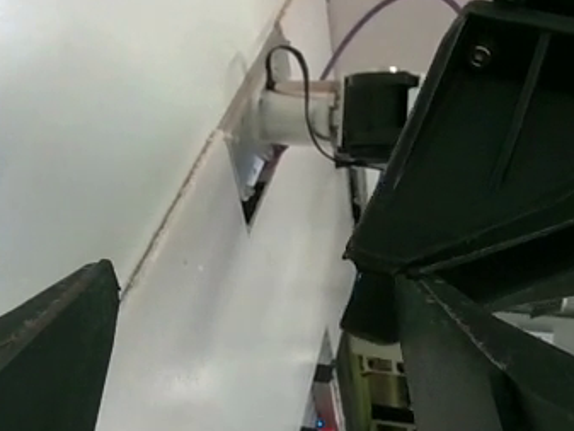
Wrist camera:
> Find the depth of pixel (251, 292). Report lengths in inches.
Close to 27.0 in.
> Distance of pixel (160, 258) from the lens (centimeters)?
Estimated at 49.1 cm.
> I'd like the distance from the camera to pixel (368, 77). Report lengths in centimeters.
About 61.8 cm.
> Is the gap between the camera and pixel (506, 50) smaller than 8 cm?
no
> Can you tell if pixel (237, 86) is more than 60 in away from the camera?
no
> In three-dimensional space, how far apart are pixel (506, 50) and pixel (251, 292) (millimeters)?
Best guess: 536 mm.
